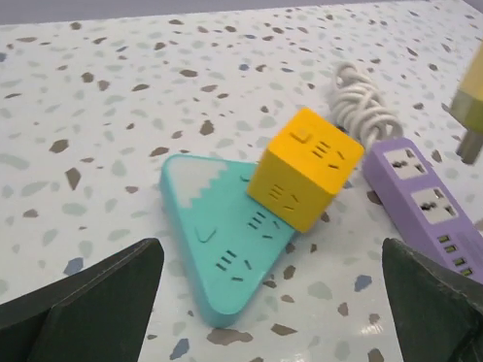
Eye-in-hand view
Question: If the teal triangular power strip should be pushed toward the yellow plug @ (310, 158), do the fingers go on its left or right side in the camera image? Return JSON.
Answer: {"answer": "left"}

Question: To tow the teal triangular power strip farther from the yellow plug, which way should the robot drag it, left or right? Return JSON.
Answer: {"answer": "left"}

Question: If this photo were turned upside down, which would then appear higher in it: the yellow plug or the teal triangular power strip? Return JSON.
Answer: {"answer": "the teal triangular power strip"}

